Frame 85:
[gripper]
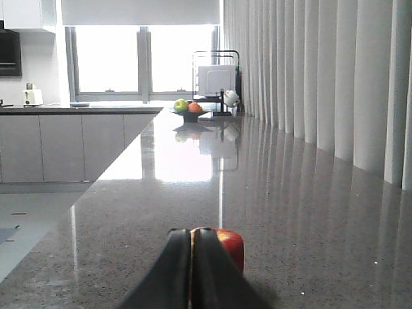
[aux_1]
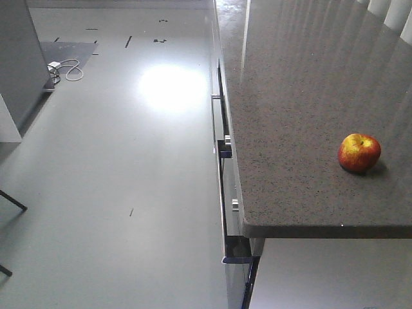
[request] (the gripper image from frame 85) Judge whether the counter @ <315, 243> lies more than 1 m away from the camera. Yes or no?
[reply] no
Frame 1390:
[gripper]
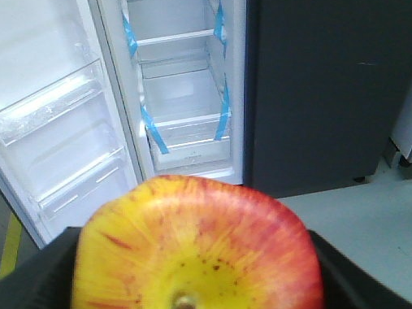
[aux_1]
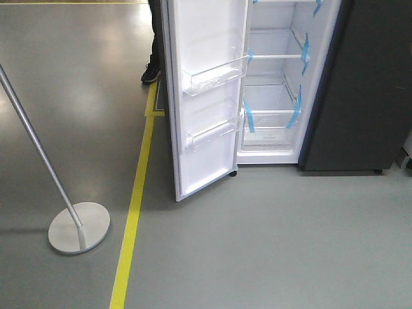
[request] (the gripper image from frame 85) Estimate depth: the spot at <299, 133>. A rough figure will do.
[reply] Looks like 1.7 m.
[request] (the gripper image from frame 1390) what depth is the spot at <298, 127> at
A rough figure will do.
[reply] About 1.3 m.
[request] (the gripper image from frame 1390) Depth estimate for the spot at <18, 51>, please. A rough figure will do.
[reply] Depth: 0.8 m.
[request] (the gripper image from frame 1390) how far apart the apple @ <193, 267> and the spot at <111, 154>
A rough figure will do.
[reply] Approximately 1.1 m.
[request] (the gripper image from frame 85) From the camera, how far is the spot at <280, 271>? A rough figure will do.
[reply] The depth is 0.5 m.
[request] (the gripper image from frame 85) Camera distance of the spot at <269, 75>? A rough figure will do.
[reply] 2.2 m.
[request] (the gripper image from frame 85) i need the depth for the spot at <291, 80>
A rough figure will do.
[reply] 1.8 m, roughly.
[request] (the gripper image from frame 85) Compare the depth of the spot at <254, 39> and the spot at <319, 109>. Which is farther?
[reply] My answer is the spot at <254, 39>.
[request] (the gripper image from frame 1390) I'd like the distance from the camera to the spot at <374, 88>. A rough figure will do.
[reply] About 1.2 m from the camera.
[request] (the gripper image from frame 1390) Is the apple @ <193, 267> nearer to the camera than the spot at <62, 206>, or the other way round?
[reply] That's the apple @ <193, 267>.
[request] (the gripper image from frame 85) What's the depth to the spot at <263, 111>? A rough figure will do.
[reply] Approximately 2.4 m.
